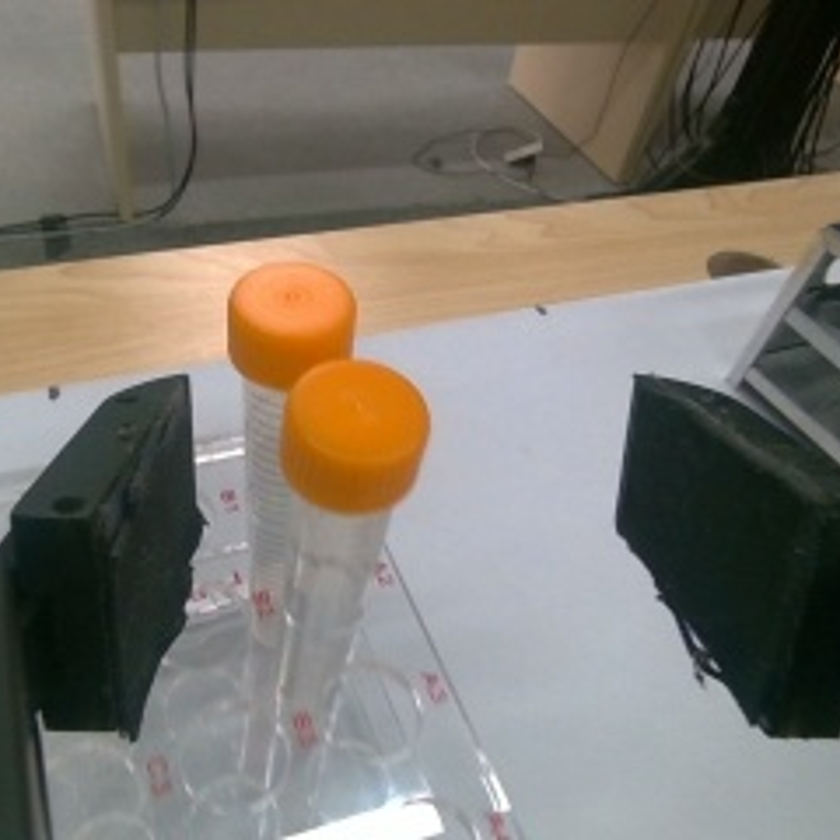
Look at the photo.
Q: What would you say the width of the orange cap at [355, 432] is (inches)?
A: 0.8 inches
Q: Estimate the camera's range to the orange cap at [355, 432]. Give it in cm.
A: 10.3 centimeters
